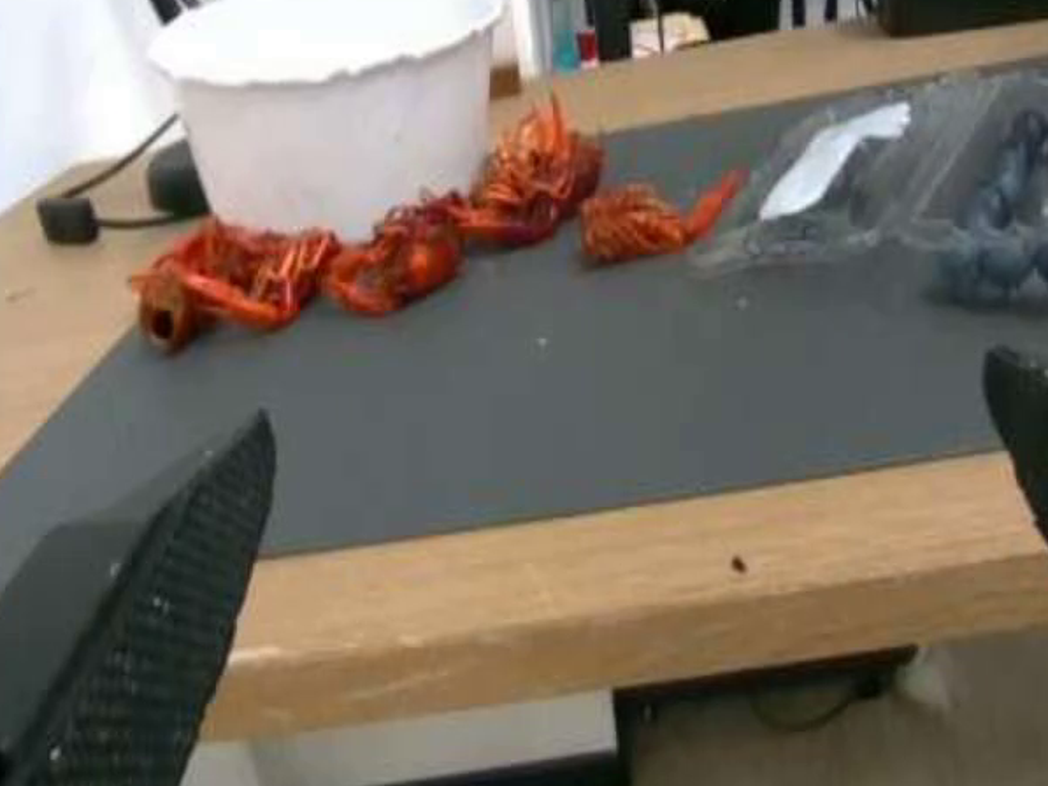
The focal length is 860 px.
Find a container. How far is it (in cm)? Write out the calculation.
Pixel: (334, 93)
Edges: (178, 107), (487, 107)
Size in the image = 487 − 178 = 309 px
Real size ≈ 18.3 cm
Depth = focal length × real size ÷ size in the image = 860 × 18.3 ÷ 309 = 50.9 cm
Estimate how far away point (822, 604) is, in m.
0.250
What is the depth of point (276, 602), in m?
0.282
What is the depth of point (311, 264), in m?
0.463
